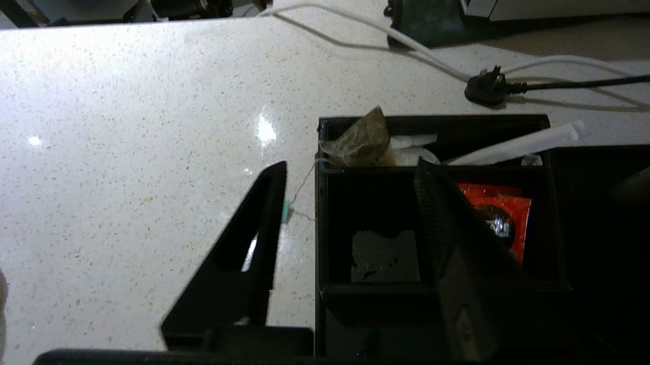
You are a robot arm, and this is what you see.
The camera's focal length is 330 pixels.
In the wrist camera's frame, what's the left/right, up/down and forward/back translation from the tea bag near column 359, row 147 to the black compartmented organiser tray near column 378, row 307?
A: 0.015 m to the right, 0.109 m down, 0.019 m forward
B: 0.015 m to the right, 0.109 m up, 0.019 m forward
A
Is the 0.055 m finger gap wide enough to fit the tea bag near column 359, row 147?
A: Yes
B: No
A
